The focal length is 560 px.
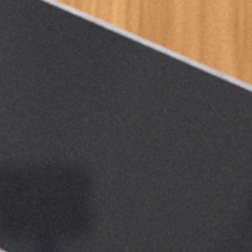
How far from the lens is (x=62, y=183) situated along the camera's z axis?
14.8 cm

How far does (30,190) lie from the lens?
0.146m

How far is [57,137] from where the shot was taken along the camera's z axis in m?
0.149

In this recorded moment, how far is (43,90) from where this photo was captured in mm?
150

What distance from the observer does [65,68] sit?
15.2 centimetres

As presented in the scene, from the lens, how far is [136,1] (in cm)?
16.6
